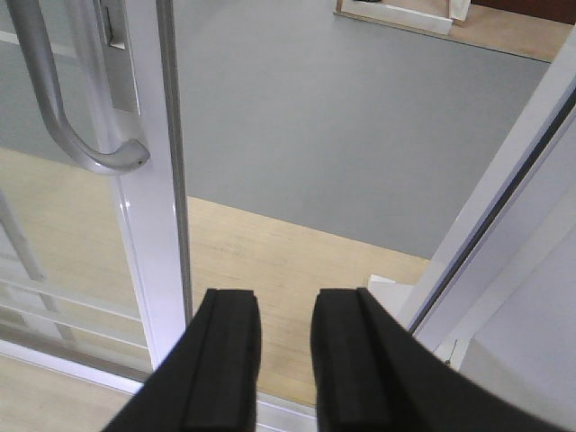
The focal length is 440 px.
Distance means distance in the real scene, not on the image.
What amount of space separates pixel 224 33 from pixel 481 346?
6.596 feet

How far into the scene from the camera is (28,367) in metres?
1.01

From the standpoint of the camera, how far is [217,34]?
2.17m

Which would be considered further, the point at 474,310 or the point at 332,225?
the point at 332,225

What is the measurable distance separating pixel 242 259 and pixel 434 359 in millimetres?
1211

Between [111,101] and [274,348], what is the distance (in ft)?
2.77

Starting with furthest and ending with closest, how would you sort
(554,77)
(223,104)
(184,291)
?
1. (223,104)
2. (184,291)
3. (554,77)

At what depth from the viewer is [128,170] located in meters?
0.43

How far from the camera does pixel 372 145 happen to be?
172.5cm

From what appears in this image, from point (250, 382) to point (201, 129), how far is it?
1.64 meters

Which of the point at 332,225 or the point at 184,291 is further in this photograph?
the point at 332,225

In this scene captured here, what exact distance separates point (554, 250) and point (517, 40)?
2494mm

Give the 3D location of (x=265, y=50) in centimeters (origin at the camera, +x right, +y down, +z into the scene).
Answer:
(-12.3, -70.6, 211.2)

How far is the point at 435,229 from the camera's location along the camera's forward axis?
4.820ft

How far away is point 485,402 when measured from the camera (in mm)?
70

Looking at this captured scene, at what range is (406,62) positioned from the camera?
2203 mm

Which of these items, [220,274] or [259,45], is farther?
[259,45]

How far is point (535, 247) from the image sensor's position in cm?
39.1

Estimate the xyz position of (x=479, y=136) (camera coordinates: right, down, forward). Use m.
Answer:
(0.769, -0.265, 1.851)

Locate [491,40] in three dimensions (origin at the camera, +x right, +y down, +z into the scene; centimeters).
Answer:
(108.1, -87.0, 244.9)

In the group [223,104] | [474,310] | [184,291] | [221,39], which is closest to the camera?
[474,310]

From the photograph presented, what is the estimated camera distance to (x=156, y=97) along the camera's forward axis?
0.40 metres

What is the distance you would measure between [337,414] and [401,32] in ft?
8.49
